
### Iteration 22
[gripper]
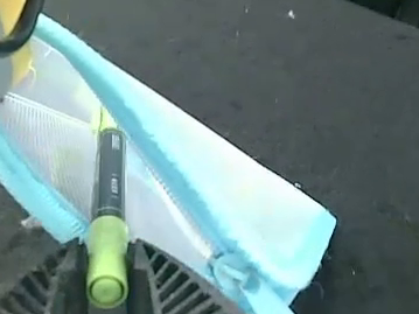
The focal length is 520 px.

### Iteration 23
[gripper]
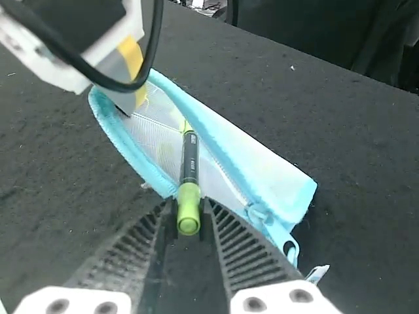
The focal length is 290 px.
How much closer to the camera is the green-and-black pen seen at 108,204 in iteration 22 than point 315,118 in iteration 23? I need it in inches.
8 inches

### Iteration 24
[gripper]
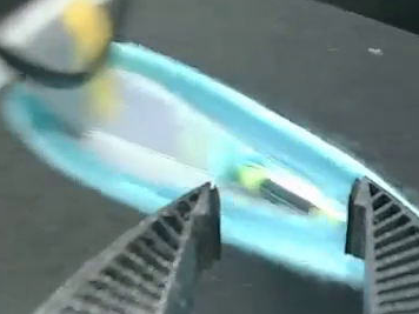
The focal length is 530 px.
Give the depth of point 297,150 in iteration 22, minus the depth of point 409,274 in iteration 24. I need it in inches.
9 inches

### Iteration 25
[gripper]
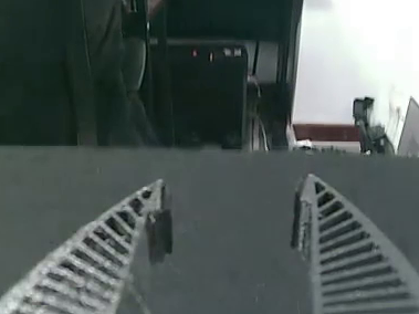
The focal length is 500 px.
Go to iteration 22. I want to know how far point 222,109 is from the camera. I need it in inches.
Approximately 14 inches
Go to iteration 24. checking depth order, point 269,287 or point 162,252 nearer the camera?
Point 162,252
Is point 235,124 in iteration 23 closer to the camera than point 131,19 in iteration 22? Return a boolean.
True
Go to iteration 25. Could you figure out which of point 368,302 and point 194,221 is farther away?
Point 194,221
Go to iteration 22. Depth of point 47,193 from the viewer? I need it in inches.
Approximately 6 inches
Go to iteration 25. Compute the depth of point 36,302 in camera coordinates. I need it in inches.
Approximately 4 inches
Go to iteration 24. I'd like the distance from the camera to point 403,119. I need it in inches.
Approximately 14 inches
